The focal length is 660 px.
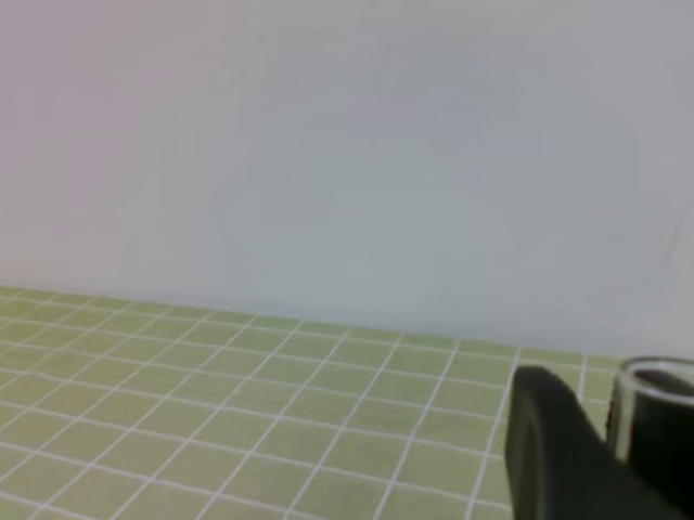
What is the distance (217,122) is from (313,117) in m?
0.09

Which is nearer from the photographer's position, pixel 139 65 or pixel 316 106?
pixel 316 106

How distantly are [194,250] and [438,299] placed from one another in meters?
0.23

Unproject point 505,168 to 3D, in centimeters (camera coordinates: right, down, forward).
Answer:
(12.4, -8.0, 48.4)

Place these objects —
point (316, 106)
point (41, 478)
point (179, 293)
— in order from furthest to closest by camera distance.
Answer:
1. point (179, 293)
2. point (316, 106)
3. point (41, 478)

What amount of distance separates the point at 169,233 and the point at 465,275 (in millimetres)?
279

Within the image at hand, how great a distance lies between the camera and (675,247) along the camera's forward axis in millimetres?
467

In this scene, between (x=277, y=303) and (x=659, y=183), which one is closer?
(x=659, y=183)

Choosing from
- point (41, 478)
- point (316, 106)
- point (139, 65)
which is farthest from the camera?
point (139, 65)

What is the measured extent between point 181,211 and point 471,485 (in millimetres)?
362

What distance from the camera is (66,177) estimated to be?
0.64m

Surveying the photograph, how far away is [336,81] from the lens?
0.50 m

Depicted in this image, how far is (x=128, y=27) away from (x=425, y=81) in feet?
0.83

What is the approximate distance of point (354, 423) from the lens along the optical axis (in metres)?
0.44

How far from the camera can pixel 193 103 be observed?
55.4cm

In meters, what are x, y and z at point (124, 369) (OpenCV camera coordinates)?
(-0.170, 0.074, 0.534)

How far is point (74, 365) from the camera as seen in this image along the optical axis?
1.799 feet

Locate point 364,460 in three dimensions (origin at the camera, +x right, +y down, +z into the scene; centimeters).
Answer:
(1.8, 11.2, 40.6)

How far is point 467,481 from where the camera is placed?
0.39 m

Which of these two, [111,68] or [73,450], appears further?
[111,68]

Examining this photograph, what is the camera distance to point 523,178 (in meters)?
0.48

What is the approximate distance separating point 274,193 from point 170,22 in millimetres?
158

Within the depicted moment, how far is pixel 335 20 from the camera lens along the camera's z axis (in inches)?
19.00
